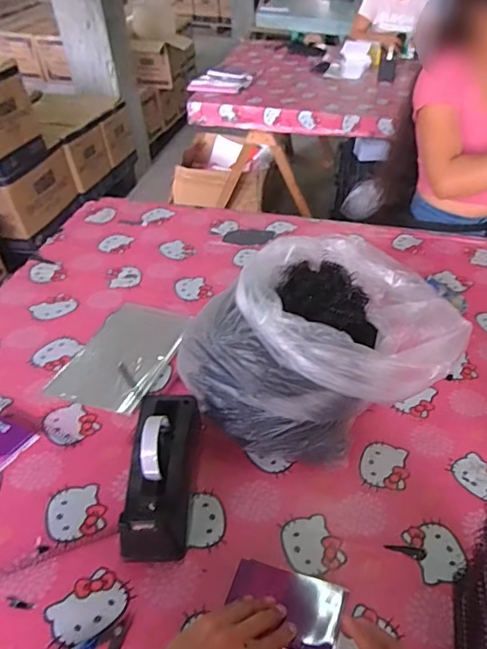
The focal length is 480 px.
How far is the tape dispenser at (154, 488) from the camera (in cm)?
62.8
